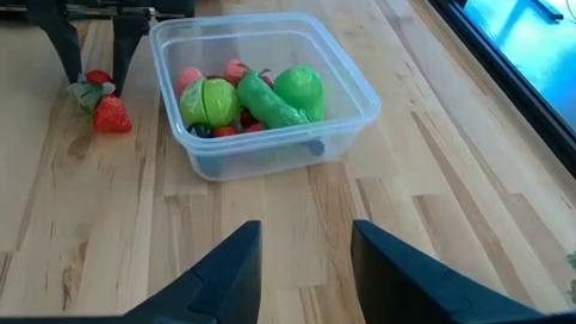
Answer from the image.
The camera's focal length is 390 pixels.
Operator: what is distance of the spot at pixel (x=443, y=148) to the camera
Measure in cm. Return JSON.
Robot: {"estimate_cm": 39.3}
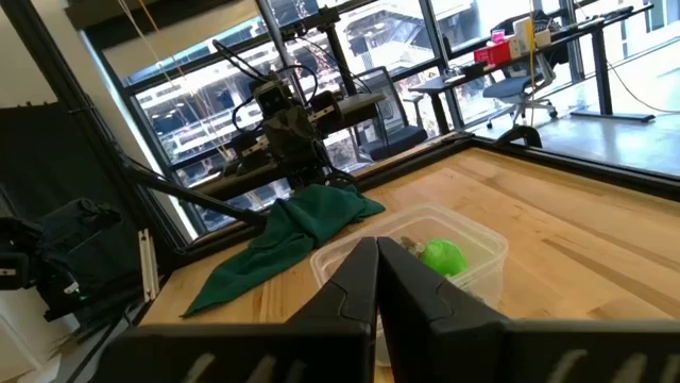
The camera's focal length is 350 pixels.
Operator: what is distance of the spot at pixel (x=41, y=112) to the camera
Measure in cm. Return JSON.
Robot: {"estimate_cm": 267.4}
